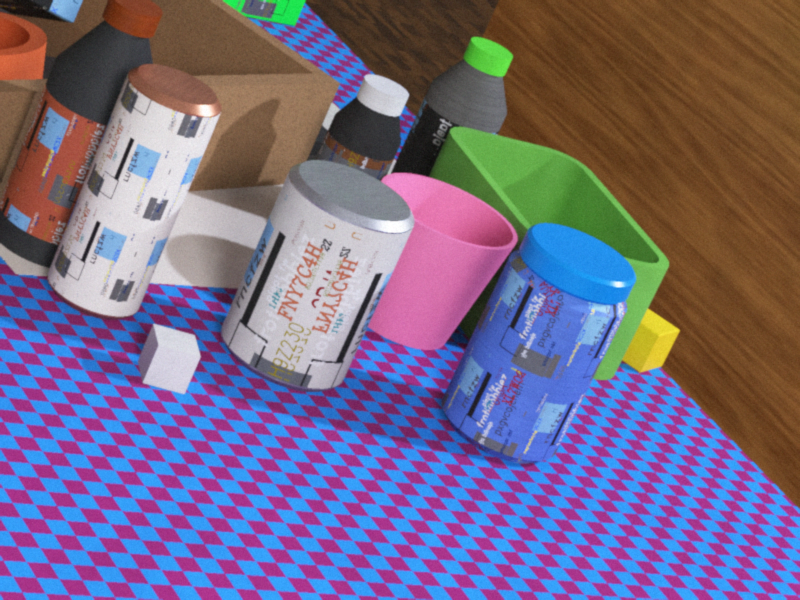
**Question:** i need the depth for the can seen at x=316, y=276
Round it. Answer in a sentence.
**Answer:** Its depth is about 1.4 m.

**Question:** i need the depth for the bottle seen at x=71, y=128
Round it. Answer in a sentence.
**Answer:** Its depth is about 1.5 m.

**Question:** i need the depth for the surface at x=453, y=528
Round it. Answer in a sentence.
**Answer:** Its depth is about 1.4 m.

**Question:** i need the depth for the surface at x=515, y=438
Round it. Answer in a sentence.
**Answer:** Its depth is about 1.5 m.

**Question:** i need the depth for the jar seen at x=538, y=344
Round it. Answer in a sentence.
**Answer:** Its depth is about 1.5 m.

